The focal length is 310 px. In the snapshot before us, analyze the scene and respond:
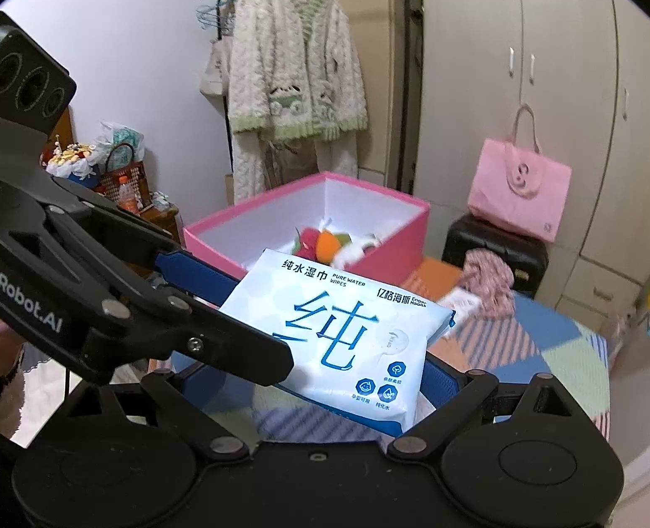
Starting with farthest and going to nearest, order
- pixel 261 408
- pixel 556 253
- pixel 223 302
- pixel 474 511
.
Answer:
pixel 556 253, pixel 261 408, pixel 223 302, pixel 474 511

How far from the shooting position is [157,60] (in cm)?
106.1

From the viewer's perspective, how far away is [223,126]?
1.485 metres

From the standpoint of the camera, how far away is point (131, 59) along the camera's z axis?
96.4 centimetres

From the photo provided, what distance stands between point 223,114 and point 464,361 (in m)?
1.606

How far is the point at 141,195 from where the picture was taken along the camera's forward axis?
107.3cm

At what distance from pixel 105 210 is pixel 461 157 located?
111.3 cm

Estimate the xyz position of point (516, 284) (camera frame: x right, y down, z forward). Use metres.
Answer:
(0.600, 0.053, 0.845)

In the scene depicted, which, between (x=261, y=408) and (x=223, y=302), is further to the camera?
(x=261, y=408)

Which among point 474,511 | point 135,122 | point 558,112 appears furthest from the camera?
point 135,122

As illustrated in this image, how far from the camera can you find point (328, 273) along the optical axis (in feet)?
0.531

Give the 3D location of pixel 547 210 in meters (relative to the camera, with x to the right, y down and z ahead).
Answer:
(0.687, -0.176, 0.772)

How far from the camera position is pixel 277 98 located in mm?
934

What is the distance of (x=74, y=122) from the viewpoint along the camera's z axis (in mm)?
898

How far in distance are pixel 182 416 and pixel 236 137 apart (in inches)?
42.16

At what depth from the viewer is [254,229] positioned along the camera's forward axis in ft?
1.504

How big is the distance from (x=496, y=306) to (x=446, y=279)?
10.0 centimetres

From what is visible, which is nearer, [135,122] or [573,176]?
[573,176]

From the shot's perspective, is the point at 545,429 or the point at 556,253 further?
the point at 556,253

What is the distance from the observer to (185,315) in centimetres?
8.3

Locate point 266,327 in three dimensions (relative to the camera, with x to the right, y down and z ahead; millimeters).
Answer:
(-26, 29, 139)

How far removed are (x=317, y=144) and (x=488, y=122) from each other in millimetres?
706

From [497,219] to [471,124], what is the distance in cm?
34.3
